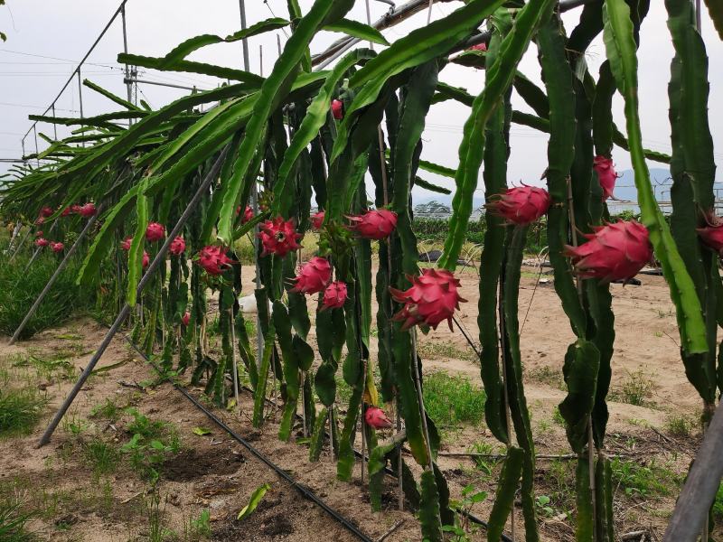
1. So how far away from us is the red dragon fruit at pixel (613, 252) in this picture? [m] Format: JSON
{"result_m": 1.20}
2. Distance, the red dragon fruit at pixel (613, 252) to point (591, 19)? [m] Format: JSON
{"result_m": 0.55}
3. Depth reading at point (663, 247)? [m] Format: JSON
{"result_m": 1.18}
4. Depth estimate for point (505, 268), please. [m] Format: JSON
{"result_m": 1.44}
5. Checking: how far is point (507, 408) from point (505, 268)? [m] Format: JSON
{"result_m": 0.28}
